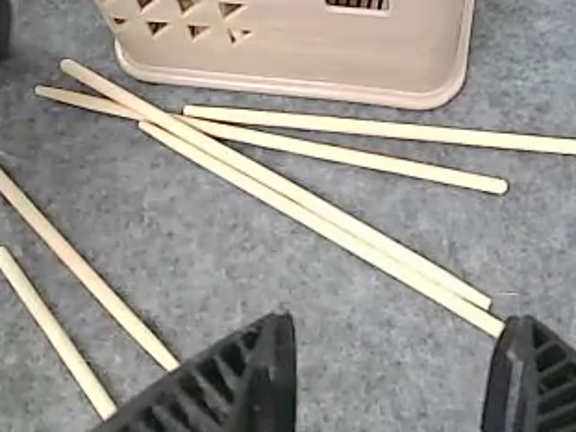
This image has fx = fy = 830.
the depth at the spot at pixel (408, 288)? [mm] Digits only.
297

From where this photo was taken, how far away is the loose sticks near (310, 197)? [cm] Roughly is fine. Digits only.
31

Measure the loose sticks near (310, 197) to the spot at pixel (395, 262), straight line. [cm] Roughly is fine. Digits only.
4

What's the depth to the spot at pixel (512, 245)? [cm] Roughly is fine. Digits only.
30

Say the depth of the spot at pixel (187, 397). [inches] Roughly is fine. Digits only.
4

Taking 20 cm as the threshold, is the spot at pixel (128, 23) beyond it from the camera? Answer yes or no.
yes

